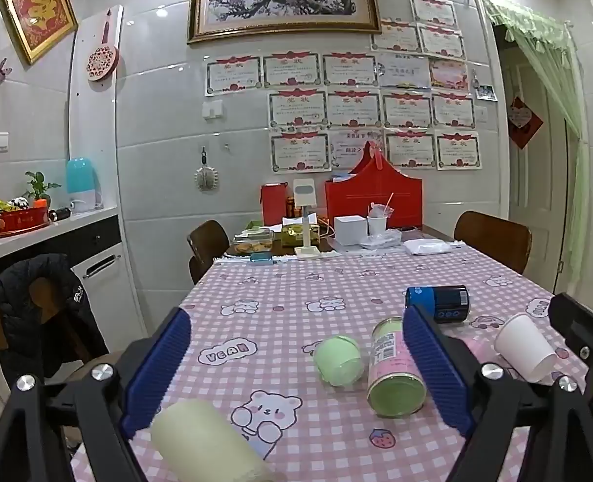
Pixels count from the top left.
**Question:** Find a cream cup and give the pixel.
**Answer:** (210, 459)

**Question:** Find a black jacket. Give the pixel, then the depth in feet.
**Answer:** (44, 307), 2 feet

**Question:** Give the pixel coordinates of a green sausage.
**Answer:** This photo doesn't show any green sausage.

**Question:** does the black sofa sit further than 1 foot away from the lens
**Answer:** There isn't a black sofa in this view.

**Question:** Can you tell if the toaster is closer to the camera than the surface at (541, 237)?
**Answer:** I don't see any toaster in this image.

